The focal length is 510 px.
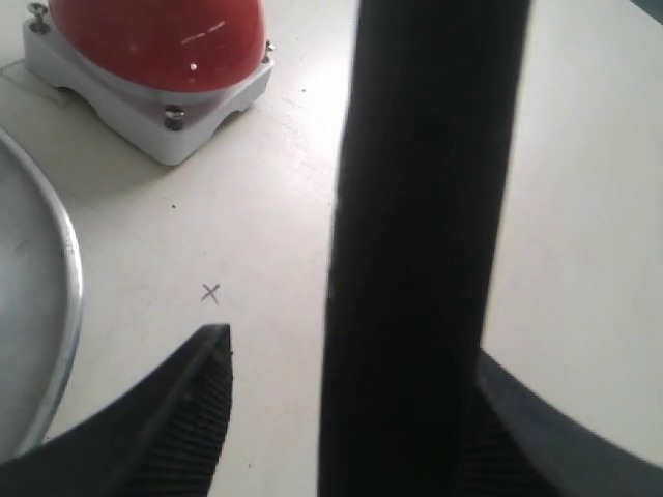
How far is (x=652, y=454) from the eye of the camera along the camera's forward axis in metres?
0.272

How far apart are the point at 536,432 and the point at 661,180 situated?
1.526 ft

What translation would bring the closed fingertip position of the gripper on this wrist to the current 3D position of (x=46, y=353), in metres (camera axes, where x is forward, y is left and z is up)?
(0.045, 0.092, -0.009)

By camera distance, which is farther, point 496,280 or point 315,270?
point 496,280

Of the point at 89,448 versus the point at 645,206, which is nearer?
the point at 89,448

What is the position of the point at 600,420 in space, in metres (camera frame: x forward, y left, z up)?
(0.269, -0.141, -0.102)

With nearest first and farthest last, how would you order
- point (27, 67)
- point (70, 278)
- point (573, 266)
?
point (70, 278), point (27, 67), point (573, 266)

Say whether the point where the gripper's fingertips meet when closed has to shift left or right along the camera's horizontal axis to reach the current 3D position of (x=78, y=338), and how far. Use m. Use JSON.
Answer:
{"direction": "left", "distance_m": 0.083}

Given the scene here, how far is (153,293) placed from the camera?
203 mm

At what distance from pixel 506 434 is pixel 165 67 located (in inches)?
7.34

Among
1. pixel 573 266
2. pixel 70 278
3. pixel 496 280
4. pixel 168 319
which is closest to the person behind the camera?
pixel 70 278

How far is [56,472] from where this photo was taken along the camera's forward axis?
6.1cm

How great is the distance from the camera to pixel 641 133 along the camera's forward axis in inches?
19.26

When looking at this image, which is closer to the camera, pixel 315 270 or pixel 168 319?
pixel 168 319

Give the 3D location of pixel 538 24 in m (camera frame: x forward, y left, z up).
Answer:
(0.526, -0.213, 0.206)

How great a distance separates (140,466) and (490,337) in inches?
9.09

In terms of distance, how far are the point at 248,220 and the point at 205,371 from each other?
0.149m

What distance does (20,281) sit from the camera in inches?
6.99

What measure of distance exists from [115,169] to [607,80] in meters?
0.498

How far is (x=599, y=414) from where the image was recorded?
27.1 centimetres

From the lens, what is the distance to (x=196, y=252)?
22.0 cm

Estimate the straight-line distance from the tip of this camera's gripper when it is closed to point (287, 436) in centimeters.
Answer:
9.1

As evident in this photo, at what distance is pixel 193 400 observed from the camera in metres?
0.089

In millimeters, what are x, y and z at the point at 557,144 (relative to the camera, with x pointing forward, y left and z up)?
(408, -182, 64)

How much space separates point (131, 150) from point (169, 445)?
0.599 ft

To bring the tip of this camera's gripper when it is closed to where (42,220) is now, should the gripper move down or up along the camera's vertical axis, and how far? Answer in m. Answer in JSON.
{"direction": "up", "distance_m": 0.034}

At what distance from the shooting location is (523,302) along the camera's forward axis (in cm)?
29.2
